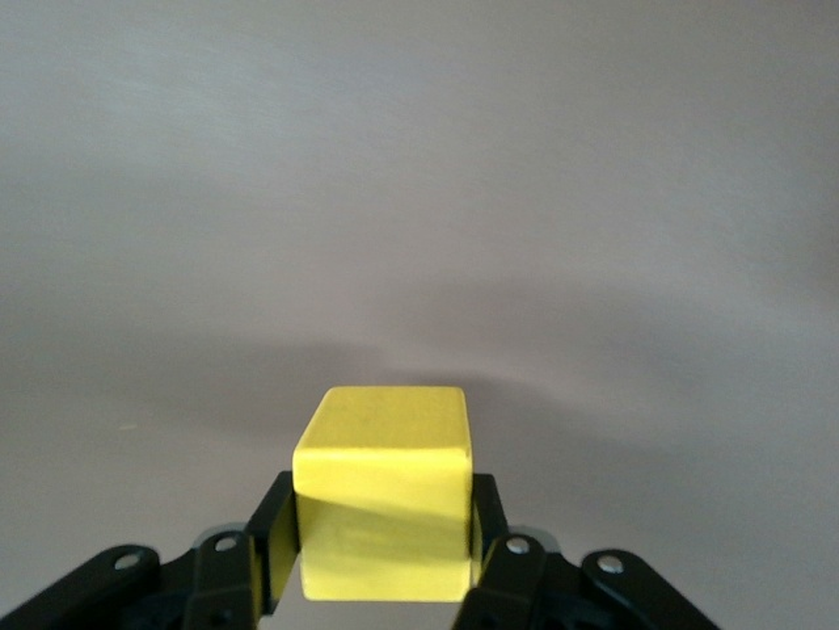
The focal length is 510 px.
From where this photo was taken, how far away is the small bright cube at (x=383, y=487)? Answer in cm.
~13.8 cm
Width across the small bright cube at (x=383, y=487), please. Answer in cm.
~4.8 cm
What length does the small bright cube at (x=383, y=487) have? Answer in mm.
~69 mm
